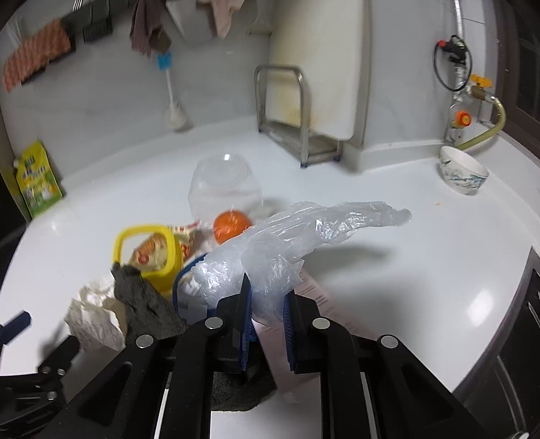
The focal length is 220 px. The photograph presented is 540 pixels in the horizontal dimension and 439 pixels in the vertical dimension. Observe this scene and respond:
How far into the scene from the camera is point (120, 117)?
372 mm

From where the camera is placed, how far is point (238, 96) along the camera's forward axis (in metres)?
0.453

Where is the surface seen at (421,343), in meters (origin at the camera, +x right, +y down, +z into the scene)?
(0.137, 0.108, 0.141)

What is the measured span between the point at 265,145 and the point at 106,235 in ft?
1.132

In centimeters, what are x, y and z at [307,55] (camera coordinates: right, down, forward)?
(5.9, -25.5, 27.1)

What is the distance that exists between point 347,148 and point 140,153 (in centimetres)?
44.4

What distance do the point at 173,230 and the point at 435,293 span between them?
289 millimetres

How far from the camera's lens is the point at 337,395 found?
0.044 m

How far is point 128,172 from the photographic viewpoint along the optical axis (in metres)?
0.416

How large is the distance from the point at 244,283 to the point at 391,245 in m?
0.198

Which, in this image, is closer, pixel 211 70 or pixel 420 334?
pixel 420 334

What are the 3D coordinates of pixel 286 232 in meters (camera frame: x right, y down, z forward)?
(0.010, 0.008, 0.134)

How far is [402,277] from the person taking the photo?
197mm

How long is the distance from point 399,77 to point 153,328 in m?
0.462

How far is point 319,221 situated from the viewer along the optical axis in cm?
13.6

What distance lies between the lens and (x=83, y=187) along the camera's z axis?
397 mm

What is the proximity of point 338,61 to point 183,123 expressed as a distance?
35.2 centimetres

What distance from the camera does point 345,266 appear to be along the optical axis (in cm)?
21.5

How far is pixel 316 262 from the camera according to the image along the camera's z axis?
0.724ft

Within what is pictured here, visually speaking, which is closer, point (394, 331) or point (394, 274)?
point (394, 331)

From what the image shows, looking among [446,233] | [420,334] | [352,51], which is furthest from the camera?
[446,233]

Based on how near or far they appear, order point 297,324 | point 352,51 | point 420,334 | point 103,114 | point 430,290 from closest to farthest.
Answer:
1. point 297,324
2. point 420,334
3. point 430,290
4. point 352,51
5. point 103,114

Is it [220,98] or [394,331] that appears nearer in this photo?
[394,331]
